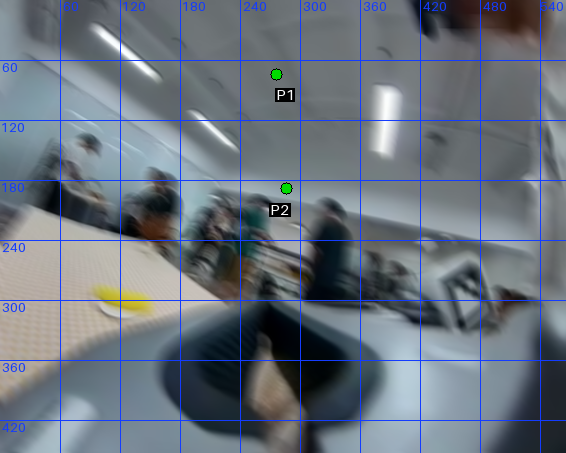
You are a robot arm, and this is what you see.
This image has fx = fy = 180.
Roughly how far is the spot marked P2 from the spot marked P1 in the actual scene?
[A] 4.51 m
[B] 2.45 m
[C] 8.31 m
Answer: [B]
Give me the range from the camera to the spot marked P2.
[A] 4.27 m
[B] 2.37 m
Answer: [A]
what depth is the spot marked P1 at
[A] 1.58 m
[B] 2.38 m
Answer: [B]
